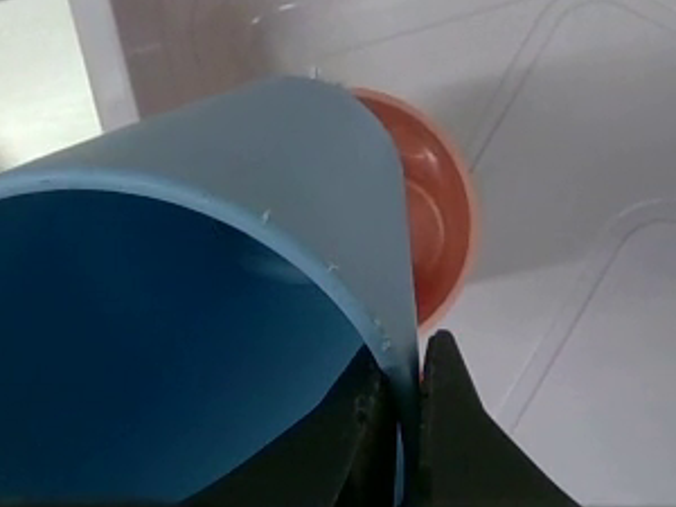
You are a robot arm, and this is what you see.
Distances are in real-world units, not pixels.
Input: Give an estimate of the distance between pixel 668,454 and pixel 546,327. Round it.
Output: About 3 inches apart.
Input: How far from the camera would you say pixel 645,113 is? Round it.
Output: I'd say 15 inches.
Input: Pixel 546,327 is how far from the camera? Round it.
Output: Depth: 16 inches.
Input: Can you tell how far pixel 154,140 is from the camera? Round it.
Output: About 6 inches from the camera.
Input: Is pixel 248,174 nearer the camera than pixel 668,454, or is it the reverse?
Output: pixel 248,174
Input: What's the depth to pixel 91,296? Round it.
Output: About 7 inches from the camera.
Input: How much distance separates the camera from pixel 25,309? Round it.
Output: I'd estimate 6 inches.
